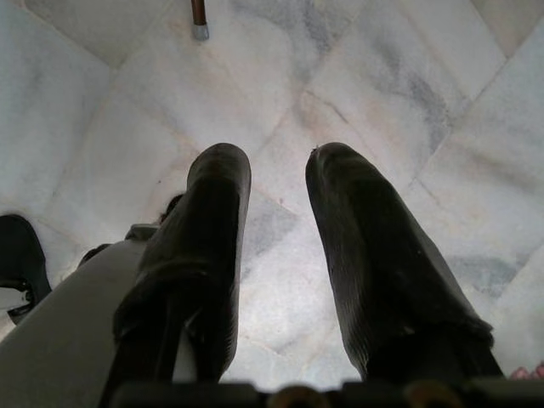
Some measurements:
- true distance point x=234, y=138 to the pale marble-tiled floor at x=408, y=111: 35.1 cm
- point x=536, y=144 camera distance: 72.9 cm
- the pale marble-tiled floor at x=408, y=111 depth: 68.7 cm
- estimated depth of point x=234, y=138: 64.4 cm
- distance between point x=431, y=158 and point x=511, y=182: 19.2 cm
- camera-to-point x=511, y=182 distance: 73.1 cm
